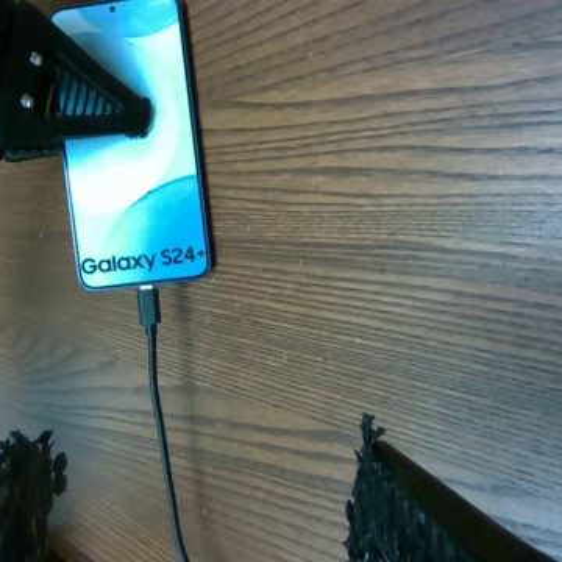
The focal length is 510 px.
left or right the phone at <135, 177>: Left
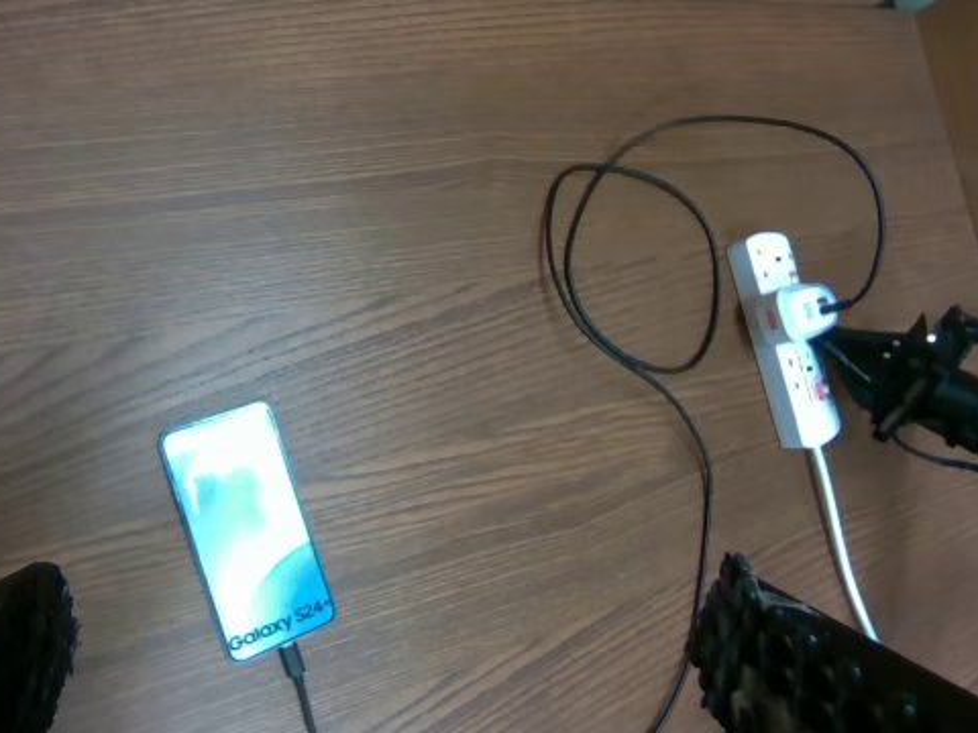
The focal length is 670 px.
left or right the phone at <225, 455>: Left
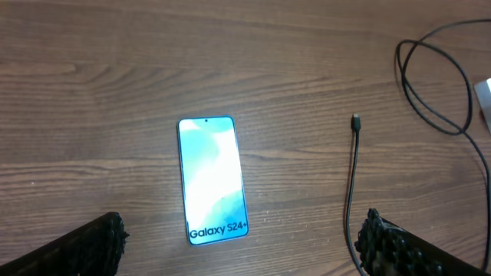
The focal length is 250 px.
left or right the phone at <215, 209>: Left
